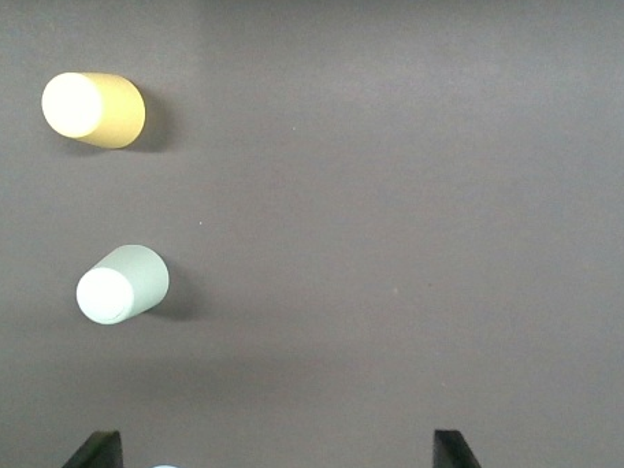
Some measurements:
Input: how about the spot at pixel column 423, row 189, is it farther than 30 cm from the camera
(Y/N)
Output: Y
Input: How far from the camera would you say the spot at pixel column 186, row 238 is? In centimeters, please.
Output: 57.5 cm
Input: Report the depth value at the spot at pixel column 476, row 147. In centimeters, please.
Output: 55.2 cm
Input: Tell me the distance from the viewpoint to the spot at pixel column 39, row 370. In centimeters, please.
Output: 60.3 cm
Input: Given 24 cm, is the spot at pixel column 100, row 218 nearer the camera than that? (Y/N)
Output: N
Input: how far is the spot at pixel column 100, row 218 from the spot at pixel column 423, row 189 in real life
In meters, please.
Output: 0.349 m
